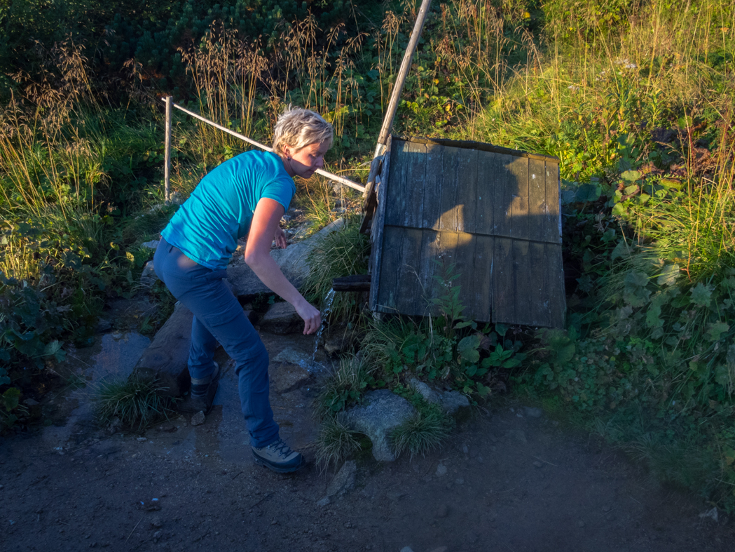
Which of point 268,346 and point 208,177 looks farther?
point 268,346

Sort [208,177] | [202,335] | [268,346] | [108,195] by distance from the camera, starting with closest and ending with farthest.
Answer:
[208,177] < [202,335] < [268,346] < [108,195]

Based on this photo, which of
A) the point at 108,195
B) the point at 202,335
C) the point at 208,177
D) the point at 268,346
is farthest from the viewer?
the point at 108,195

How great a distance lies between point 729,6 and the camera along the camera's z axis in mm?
6131

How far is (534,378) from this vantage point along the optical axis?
135 inches

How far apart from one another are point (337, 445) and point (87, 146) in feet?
17.8

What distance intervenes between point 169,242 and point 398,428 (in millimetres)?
1694

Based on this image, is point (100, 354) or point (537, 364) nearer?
point (537, 364)

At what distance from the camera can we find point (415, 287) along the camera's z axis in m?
3.51

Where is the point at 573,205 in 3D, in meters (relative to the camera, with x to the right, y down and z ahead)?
(1.68, -0.57, 4.30)

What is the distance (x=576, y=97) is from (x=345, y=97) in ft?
9.50

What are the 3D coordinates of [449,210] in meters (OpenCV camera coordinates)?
(0.57, -0.46, 3.65)

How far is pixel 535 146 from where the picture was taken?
517 centimetres

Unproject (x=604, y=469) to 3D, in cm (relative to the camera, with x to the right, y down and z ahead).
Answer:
(135, 110, 299)

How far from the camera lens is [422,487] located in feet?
9.68

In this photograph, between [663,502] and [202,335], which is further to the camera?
[202,335]

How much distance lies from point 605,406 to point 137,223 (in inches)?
214

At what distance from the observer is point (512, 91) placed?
625cm

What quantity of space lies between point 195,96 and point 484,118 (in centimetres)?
458

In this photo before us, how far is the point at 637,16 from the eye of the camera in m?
6.92

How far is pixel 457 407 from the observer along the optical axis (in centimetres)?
332

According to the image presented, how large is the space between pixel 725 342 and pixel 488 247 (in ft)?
4.92

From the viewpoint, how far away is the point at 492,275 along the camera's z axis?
353 centimetres
